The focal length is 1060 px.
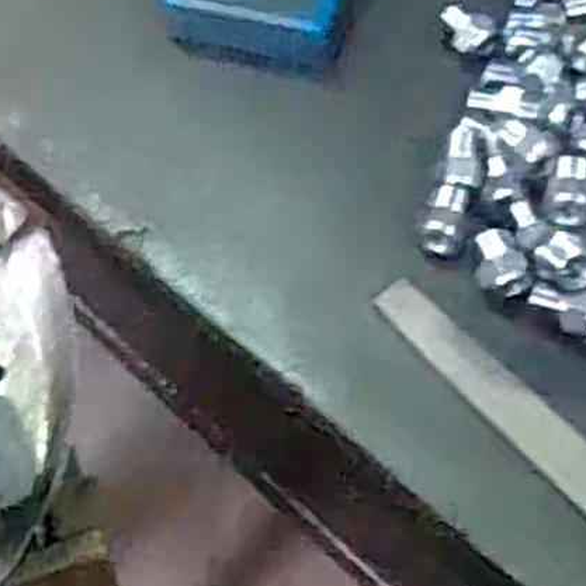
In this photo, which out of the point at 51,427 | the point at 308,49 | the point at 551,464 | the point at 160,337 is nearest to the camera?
the point at 551,464

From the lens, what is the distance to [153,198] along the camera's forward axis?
0.532 m

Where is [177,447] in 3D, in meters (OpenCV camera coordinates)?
(-0.111, 0.148, 1.006)

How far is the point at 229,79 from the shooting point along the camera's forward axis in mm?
562

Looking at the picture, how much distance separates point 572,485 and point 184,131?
0.260 m

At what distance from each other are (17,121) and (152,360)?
0.464m

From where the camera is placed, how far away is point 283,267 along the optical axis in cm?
50.6

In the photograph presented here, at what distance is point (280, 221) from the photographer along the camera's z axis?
51.9 centimetres

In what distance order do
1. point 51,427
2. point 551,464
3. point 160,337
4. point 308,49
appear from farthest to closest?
point 160,337
point 308,49
point 51,427
point 551,464

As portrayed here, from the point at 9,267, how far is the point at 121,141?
88 mm

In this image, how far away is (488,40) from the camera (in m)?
0.562

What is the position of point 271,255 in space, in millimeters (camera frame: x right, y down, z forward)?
(-11, -18, 510)

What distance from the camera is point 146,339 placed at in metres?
1.002

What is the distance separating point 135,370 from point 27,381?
48.1 centimetres

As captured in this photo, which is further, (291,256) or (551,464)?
(291,256)

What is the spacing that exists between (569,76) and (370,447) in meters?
0.209

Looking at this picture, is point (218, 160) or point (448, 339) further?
point (218, 160)

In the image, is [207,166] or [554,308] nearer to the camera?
[554,308]

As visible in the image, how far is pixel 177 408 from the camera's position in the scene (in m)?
1.007

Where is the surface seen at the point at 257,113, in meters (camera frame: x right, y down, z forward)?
(-0.019, -0.093, 0.553)

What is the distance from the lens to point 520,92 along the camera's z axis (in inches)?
21.03

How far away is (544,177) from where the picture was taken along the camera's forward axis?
19.58 inches

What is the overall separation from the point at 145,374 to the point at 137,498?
0.390 ft
